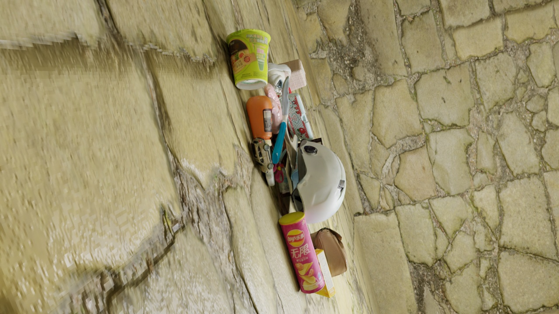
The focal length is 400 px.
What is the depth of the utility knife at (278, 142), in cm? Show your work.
Edges: (285, 121), (273, 164)
True span across the view ≈ 12.1 cm
Apparent span = √((285 - 273)² + (164 - 121)²) = 45 px
Distance from the camera = focal length · true span / apparent span = 400 · 12.1 / 45 = 107.6 cm
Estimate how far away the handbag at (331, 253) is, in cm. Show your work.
Edges: (321, 228), (343, 273)
True span across the view ≈ 15.4 cm
Apparent span = √((343 - 321)² + (273 - 228)²) = 50 px
Distance from the camera = focal length · true span / apparent span = 400 · 15.4 / 50 = 123.2 cm
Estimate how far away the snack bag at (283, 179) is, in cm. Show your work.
Edges: (280, 163), (284, 195)
True span across the view ≈ 9.4 cm
Apparent span = √((284 - 280)² + (195 - 163)²) = 32 px
Distance from the camera = focal length · true span / apparent span = 400 · 9.4 / 32 = 117.5 cm
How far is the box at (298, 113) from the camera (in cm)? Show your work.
Edges: (289, 92), (304, 139)
True span across the view ≈ 17.8 cm
Apparent span = √((304 - 289)² + (139 - 92)²) = 49 px
Distance from the camera = focal length · true span / apparent span = 400 · 17.8 / 49 = 145.3 cm
